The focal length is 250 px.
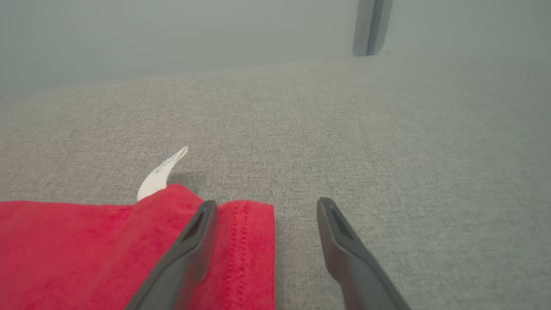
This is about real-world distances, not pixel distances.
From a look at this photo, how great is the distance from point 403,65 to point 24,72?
2.853 ft

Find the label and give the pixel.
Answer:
[162,173]

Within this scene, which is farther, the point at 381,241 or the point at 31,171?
the point at 31,171

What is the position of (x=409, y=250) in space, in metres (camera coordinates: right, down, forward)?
(0.064, 0.046, 0.116)

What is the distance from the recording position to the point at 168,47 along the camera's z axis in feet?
1.907

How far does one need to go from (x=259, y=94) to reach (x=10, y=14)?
2.271 feet

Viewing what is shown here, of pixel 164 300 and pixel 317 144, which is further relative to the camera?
pixel 317 144

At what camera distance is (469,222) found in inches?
4.96

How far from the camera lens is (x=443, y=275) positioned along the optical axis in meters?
0.107

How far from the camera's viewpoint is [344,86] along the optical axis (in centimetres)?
23.7

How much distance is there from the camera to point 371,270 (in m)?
0.070

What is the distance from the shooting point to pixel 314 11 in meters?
0.532

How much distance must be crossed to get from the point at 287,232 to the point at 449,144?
12.6 centimetres

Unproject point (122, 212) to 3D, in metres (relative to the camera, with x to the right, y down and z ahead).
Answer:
(-0.089, 0.033, 0.137)

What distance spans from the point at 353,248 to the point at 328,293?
39 millimetres

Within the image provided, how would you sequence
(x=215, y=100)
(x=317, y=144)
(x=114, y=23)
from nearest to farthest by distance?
(x=317, y=144) < (x=215, y=100) < (x=114, y=23)

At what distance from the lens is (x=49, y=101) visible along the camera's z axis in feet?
0.922

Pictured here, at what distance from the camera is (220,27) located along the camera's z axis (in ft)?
1.818
